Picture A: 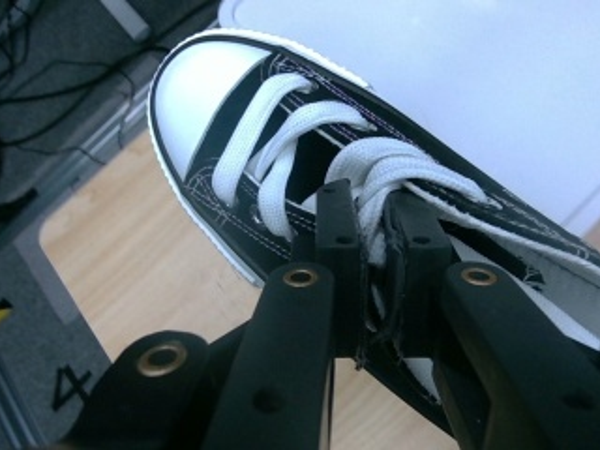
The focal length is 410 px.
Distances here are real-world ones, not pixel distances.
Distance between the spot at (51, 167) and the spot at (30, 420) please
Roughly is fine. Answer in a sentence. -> The actual distance between the spot at (51, 167) and the spot at (30, 420) is close to 0.8 m.
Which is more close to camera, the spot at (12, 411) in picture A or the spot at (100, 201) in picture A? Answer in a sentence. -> Of the spot at (100, 201) in picture A and the spot at (12, 411) in picture A, the one nearer the lens is the spot at (100, 201) in picture A.
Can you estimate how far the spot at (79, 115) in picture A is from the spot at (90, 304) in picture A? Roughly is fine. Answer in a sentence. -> The spot at (90, 304) in picture A and the spot at (79, 115) in picture A are 1.2 m apart.
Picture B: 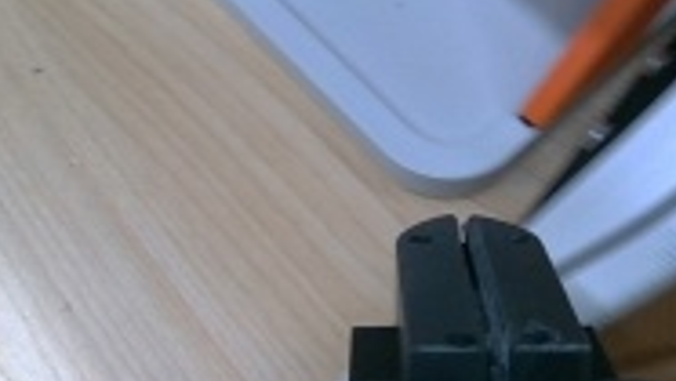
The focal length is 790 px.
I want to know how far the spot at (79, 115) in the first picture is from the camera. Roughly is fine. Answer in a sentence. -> The spot at (79, 115) in the first picture appears at a camera distance of 1.4 m.
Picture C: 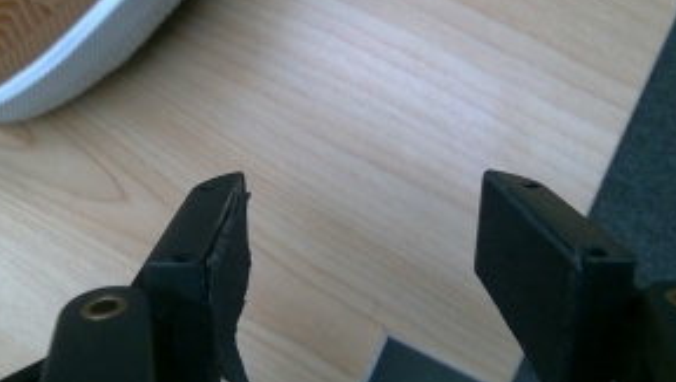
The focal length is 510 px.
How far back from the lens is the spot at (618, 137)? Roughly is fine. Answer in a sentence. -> The distance from the camera to the spot at (618, 137) comes out to 0.2 m.
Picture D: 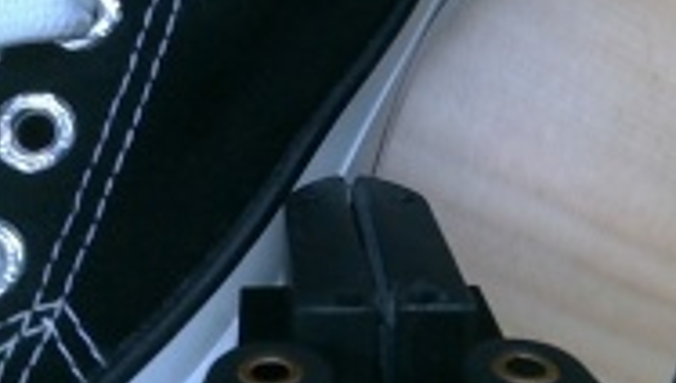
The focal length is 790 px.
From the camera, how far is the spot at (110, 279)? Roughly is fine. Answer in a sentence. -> Seen from the camera, the spot at (110, 279) lies at a depth of 0.1 m.
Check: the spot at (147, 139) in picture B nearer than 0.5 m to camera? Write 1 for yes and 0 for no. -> 1
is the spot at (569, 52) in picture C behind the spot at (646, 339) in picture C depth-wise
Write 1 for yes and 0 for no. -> 1
